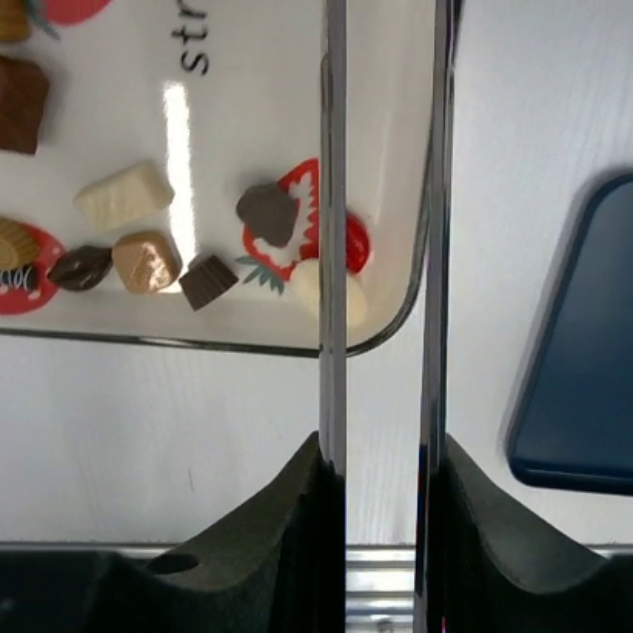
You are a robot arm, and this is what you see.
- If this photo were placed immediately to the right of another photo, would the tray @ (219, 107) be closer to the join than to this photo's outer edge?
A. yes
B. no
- A
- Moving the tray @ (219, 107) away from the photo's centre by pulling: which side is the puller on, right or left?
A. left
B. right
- A
